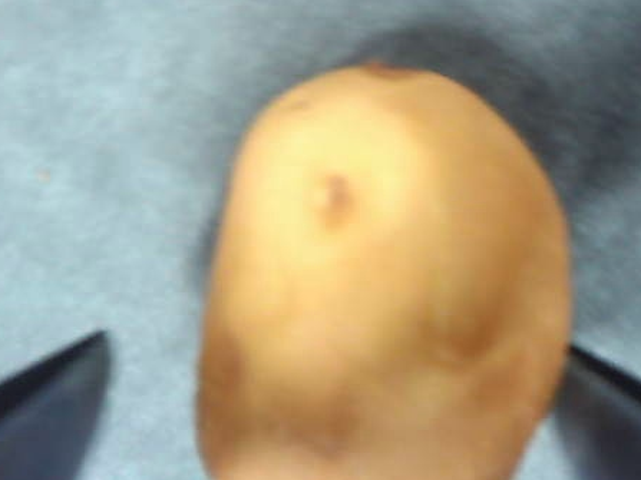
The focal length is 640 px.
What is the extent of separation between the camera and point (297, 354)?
0.305 feet

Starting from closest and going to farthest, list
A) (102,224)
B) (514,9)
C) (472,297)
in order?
(472,297)
(514,9)
(102,224)

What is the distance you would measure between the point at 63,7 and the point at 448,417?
0.359ft

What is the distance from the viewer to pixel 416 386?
0.293 feet

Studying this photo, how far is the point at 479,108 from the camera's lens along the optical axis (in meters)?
0.100

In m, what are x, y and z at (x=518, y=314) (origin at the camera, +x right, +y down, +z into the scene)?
(0.028, 0.010, 0.090)

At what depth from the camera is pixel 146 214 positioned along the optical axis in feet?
0.479

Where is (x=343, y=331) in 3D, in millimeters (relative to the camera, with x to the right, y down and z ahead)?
(3, 13, 90)

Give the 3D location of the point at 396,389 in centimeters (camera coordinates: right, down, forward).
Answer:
(1.0, 2.1, 9.0)

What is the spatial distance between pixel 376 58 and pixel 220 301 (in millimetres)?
57

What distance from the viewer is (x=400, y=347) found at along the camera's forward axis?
0.292 ft

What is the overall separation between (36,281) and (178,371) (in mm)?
40

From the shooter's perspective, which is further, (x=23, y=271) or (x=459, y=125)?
(x=23, y=271)

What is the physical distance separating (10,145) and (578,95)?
0.121 m

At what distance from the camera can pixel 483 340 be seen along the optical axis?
89 millimetres

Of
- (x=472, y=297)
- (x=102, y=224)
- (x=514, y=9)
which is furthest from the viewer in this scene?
(x=102, y=224)

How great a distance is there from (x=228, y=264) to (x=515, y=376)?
48 mm

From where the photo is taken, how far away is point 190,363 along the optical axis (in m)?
0.158

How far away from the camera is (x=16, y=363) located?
165 mm

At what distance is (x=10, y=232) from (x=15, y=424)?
7.1 cm

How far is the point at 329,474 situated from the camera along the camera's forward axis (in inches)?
3.68

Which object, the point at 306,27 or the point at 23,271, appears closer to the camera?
the point at 306,27

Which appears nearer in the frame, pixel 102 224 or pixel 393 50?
pixel 393 50
